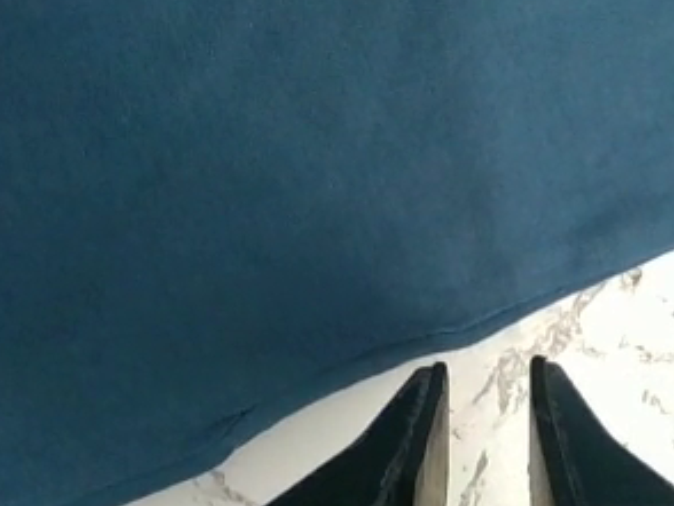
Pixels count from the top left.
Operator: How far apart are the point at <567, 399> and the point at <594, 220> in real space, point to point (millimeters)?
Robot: 51 mm.
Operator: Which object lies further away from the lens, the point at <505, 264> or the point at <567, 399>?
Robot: The point at <505, 264>.
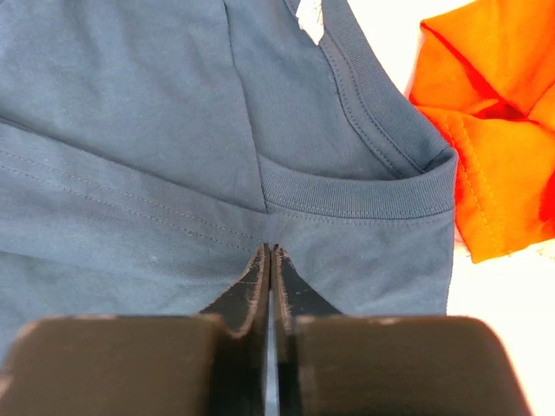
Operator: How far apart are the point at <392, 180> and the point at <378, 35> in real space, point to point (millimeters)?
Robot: 70 mm.
